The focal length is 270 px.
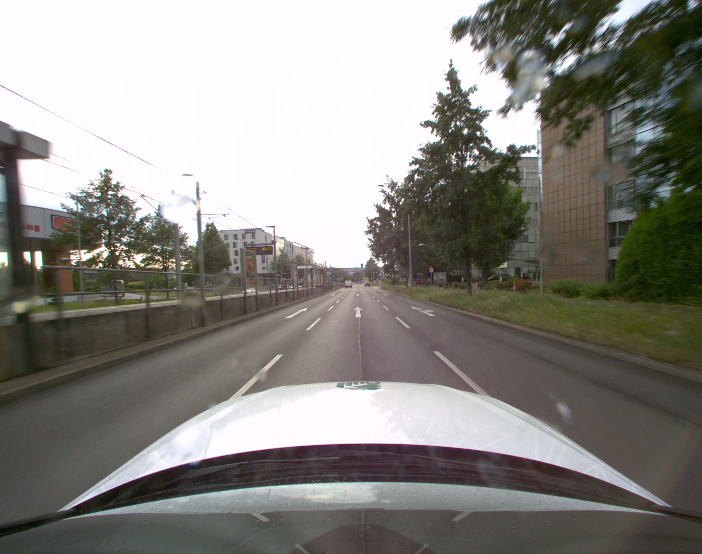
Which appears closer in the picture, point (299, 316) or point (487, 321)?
point (487, 321)

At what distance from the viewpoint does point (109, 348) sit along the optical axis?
19.0 feet

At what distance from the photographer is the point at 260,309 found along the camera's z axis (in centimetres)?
1471

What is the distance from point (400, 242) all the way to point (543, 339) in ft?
82.9

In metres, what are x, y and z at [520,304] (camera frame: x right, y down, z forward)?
(6.28, 1.00, 9.94)

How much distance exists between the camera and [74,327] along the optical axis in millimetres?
5152

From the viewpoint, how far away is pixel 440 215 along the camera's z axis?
15.3 m

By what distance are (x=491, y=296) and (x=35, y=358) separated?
1418 cm

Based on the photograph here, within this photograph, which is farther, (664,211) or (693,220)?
(664,211)

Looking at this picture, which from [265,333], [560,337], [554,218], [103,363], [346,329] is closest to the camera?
[103,363]

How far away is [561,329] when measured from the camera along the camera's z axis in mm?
6745

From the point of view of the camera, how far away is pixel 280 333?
828 centimetres

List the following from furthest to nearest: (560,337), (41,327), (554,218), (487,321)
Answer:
(554,218) > (487,321) > (560,337) > (41,327)

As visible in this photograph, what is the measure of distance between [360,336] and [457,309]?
25.0 feet

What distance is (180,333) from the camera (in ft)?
26.0

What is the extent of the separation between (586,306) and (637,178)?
4085 millimetres

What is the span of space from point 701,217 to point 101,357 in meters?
10.4

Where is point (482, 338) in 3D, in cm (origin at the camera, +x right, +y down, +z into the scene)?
(341, 156, 694)

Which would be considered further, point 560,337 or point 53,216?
point 53,216

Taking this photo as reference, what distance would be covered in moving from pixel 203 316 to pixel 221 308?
1321 mm

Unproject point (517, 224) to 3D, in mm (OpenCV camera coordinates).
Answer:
(16960, -5310, 27476)

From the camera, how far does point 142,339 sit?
6719 mm

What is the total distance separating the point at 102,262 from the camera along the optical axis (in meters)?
28.3
